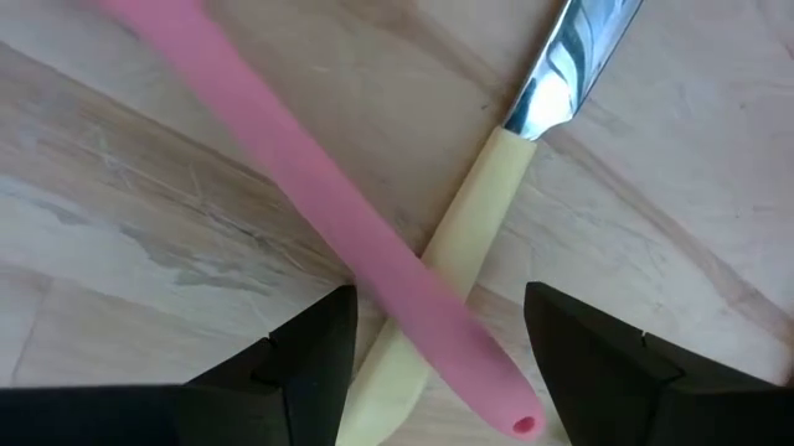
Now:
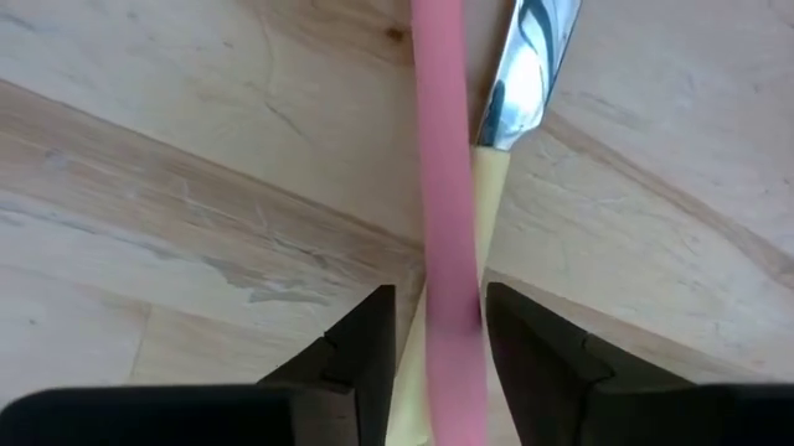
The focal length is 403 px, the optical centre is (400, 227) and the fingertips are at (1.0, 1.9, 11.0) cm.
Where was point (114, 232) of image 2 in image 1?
[6, 185]
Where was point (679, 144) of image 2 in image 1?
[662, 157]
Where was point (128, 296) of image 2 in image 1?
[20, 265]
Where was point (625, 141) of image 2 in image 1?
[609, 147]
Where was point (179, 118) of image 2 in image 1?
[97, 52]
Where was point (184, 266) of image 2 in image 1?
[95, 235]
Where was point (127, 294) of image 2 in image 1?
[18, 262]
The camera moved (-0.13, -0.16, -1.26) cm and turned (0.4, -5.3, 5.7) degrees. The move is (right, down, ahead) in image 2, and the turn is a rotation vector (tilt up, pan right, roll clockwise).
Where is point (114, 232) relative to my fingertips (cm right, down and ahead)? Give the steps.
Same point in image 1: (6, 185)
Lens distortion: small
Without the rotation = (6, 185) rotated by (-0.4, 5.3, -5.7) degrees = (71, 225)
Parallax in x = 71 - 114 = -43 px
Pixels from centre = 71 - 400 = -329 px
Depth = (focal length · move right - pixels from centre · move ahead) / parallax = (403 · (-0.13) - (-329) · (-1.26)) / (-43) = (-52.39 - 414.54) / (-43) = -466.93 / (-43) = 10.9 cm
Right of the camera = (x - centre x) · depth / focal length = (114 - 400) · 10.9 / 403 = -7.7 cm
Down from the camera = (y - centre y) · depth / focal length = (232 - 227) · 10.9 / 403 = 0.1 cm
Offset = (right, down, depth) - fingertips = (-7.7, 0.1, 10.9) - (1.0, 1.9, 11.0) = (-8.7, -1.8, -0.1) cm
If I closed now, would that point be between the fingertips? no
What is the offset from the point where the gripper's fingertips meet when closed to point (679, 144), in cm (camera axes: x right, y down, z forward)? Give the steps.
Same point in image 1: (662, 157)
Lens distortion: small
Without the rotation = (662, 157) rotated by (-0.4, 5.3, -5.7) degrees = (709, 126)
Parallax in x = 709 - 679 = 30 px
Pixels from centre = 709 - 400 = 309 px
Depth = (focal length · move right - pixels from centre · move ahead) / parallax = (403 · (-0.13) - 309 · (-1.26)) / 30 = (-52.39 - (-389.34)) / 30 = 336.95 / 30 = 11.2 cm
Right of the camera = (x - centre x) · depth / focal length = (679 - 400) · 11.2 / 403 = 7.8 cm
Down from the camera = (y - centre y) · depth / focal length = (144 - 227) · 11.2 / 403 = -2.3 cm
Offset = (right, down, depth) - fingertips = (7.8, -2.3, 11.2) - (1.0, 1.9, 11.0) = (6.8, -4.2, 0.2) cm
If I closed now, would that point be between the fingertips? no
